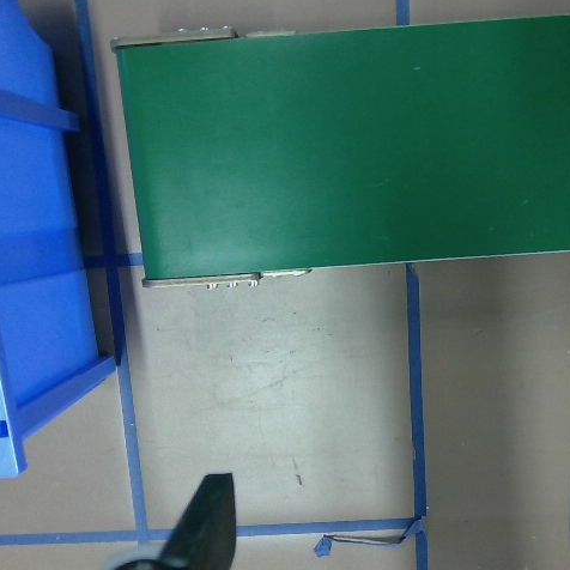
Relative to where the hand is now, is the blue bin seen at (x=40, y=359) left or right? Left.
At what distance from the camera does the blue bin seen at (x=40, y=359) appear in centimetres? Roughly is fine. Write numbers in words. Thirty-seven centimetres.
